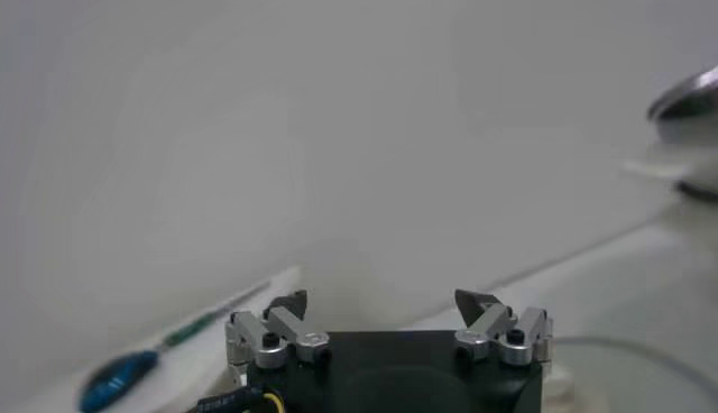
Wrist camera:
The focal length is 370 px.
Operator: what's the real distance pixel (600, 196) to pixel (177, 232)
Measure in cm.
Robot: 77
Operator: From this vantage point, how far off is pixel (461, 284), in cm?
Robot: 67
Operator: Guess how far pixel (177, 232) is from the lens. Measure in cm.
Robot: 72
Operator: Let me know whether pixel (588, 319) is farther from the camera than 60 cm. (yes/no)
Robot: No
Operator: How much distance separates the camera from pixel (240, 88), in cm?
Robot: 64
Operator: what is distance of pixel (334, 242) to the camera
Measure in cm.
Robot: 69
